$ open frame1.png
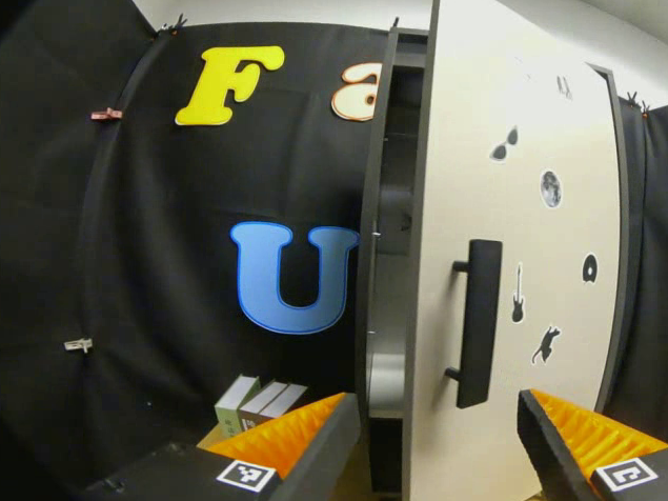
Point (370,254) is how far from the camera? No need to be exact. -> Point (370,254) sits about 423 mm away.
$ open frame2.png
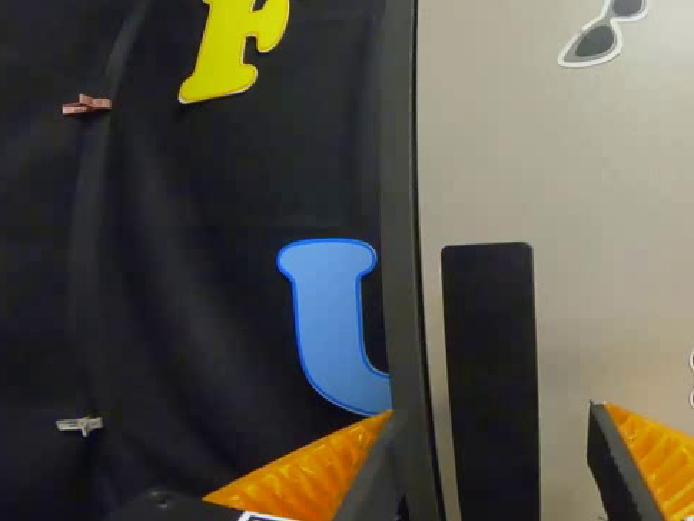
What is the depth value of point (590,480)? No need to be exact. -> It's 146 mm away.
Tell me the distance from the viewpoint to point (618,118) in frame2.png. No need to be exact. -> Approximately 144 mm.
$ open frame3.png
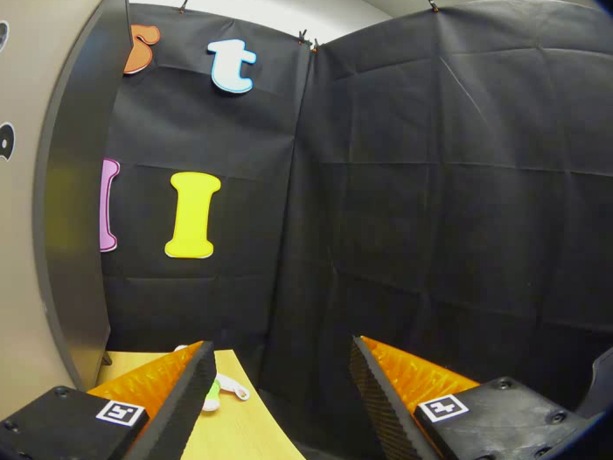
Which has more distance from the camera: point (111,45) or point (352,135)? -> Point (352,135) is deeper.
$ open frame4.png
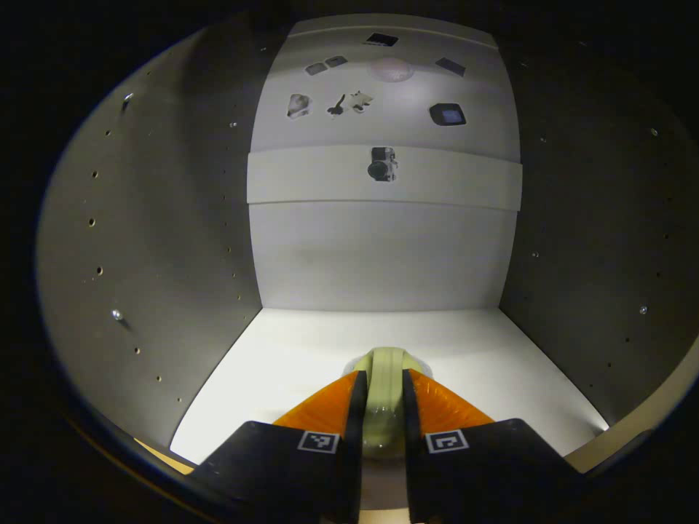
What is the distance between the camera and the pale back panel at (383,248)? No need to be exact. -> It's 279 mm away.
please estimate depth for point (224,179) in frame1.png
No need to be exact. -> I'd say 847 mm.
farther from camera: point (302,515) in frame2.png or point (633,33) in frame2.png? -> My answer is point (633,33) in frame2.png.
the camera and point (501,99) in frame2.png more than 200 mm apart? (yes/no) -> No.
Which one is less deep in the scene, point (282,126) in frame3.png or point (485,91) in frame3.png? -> The closer one is point (485,91) in frame3.png.
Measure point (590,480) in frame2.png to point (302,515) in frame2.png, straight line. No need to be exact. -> 122 mm or so.
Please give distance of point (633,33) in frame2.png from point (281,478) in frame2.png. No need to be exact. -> It comes to 220 mm.
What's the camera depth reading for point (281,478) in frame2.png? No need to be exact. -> Roughly 108 mm.
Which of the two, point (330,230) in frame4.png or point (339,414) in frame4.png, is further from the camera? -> My answer is point (330,230) in frame4.png.
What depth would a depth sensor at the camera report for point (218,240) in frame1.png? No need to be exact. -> The depth is 842 mm.
